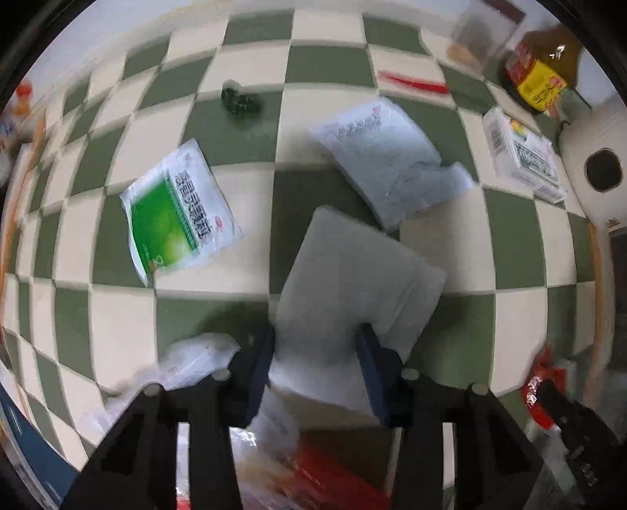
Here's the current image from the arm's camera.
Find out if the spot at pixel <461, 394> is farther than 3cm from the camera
Yes
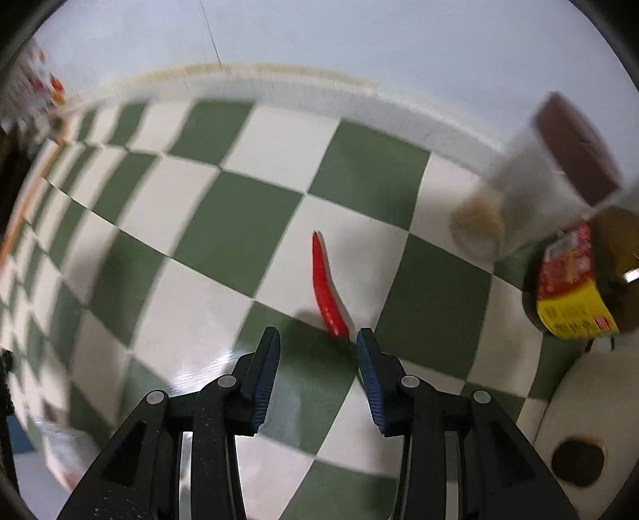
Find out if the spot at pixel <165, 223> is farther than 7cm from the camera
Yes
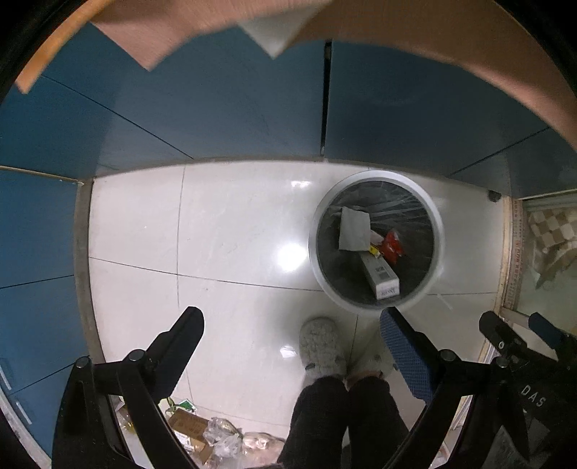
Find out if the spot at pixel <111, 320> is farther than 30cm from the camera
Yes
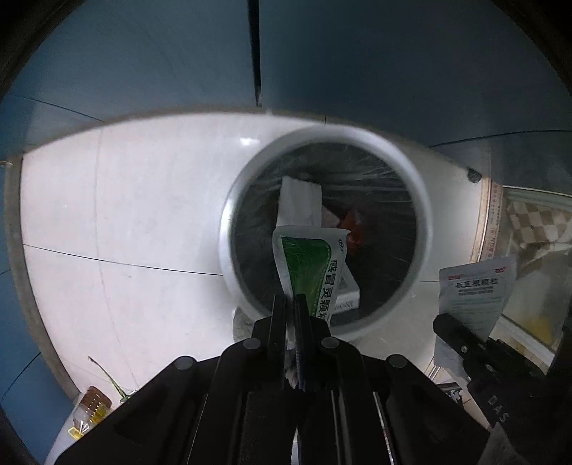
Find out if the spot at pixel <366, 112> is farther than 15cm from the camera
Yes
